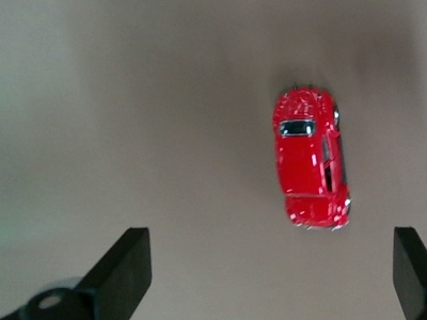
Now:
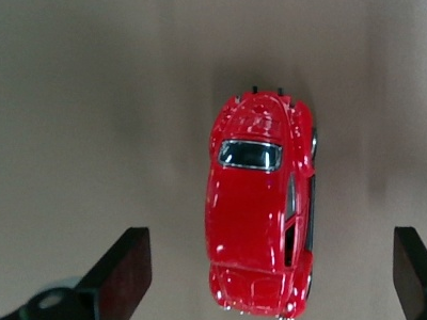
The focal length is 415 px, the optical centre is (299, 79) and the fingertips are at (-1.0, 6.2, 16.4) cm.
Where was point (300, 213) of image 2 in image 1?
[333, 159]
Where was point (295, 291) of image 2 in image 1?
[338, 209]
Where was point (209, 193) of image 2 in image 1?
[277, 156]
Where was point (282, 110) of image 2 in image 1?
[313, 98]
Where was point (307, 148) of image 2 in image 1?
[332, 119]
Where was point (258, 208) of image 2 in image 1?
[306, 160]
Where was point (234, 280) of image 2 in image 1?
[300, 205]
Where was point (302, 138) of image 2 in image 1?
[327, 113]
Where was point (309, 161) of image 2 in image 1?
[334, 127]
